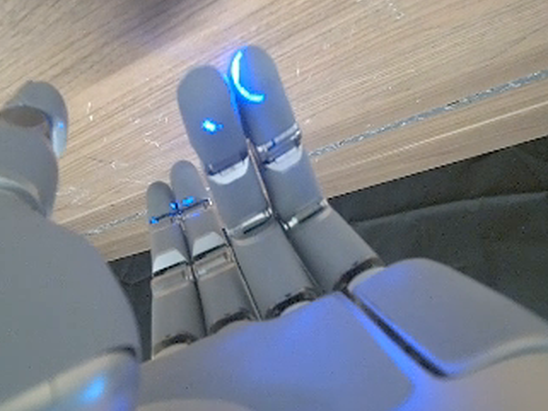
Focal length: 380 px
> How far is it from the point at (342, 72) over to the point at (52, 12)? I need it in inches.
Somewhere around 7.8 in.
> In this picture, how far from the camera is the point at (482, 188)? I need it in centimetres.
63.4 cm or so.
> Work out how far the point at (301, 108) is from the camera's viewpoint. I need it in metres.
Its depth is about 0.340 m.
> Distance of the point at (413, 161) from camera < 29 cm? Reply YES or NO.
NO
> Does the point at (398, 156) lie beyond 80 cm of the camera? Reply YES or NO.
NO
